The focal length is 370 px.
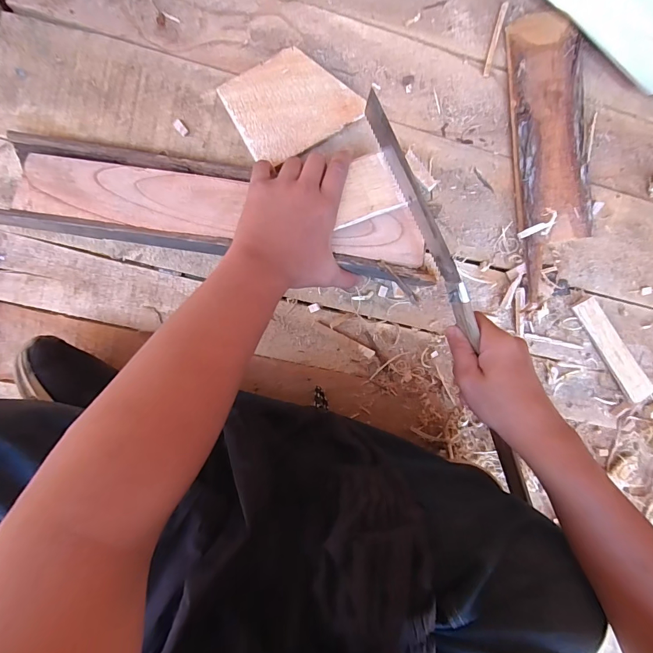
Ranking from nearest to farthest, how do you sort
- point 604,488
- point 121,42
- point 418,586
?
point 418,586 < point 604,488 < point 121,42

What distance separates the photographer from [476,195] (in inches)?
17.05

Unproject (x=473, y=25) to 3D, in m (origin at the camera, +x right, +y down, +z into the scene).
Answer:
(0.161, -0.329, 0.405)

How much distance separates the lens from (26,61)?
369mm

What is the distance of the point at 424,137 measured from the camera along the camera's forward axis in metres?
0.419

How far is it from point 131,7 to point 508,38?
1.305 ft

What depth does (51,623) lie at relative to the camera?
13.1 cm

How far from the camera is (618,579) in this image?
0.888ft

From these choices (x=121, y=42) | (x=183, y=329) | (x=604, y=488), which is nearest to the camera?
(x=183, y=329)

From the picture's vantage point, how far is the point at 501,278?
446mm

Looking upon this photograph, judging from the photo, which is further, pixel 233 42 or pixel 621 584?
pixel 233 42

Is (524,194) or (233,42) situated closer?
(233,42)

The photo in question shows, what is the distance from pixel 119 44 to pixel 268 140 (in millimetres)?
175

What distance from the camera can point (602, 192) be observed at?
0.445m

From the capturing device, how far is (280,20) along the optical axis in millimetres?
387

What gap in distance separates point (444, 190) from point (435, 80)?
0.390 feet

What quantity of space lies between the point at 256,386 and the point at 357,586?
241 millimetres

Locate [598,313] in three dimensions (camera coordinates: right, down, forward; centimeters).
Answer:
(33.1, -1.6, 45.1)

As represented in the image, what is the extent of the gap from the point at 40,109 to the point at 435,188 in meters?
0.422

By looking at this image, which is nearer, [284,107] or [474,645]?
[474,645]

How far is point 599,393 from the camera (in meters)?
0.484

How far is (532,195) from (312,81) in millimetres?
273

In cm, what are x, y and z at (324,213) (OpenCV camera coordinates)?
(-0.2, -10.1, 33.0)
